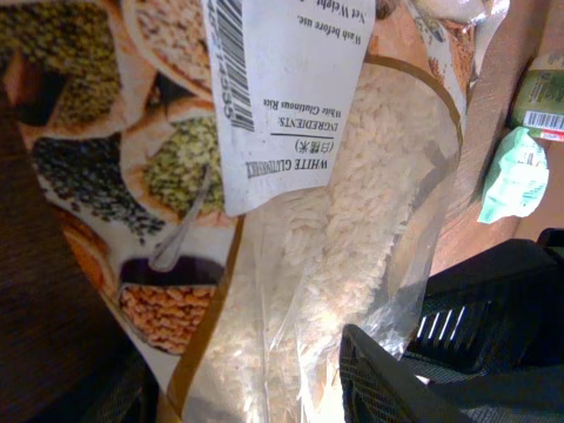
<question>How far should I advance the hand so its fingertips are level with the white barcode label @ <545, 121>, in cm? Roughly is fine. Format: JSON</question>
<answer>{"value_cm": 23}</answer>
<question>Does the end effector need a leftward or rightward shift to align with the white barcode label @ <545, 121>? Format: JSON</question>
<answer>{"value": "right"}</answer>
